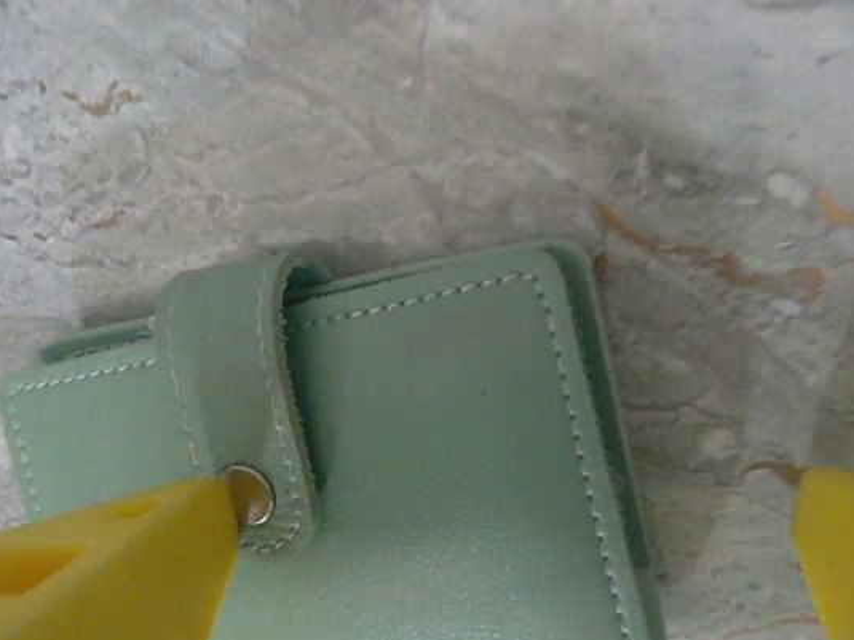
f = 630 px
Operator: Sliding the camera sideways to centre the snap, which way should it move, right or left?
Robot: Left
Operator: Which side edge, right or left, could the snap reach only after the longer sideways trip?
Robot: Right
